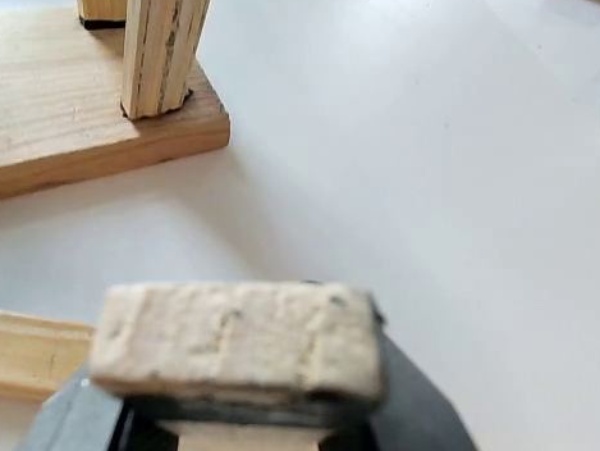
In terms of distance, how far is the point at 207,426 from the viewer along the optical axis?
0.066 metres

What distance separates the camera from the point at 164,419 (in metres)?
0.063

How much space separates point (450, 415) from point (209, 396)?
40mm

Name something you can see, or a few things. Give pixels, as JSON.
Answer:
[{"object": "short crossbar", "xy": [22, 352]}]

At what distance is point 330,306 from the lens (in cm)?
6.0

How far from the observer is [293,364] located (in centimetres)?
5.3

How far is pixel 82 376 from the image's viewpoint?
0.208 ft

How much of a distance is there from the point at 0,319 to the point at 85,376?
0.143 meters

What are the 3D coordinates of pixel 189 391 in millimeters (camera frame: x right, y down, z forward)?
(-16, 24, 52)

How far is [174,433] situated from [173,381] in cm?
2.9

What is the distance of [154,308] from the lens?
5.8 cm

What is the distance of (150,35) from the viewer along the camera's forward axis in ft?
0.683

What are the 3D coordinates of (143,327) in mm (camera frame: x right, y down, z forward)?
(-24, 16, 57)

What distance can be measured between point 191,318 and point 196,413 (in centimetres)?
1.7

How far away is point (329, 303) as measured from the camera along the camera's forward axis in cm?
6.0
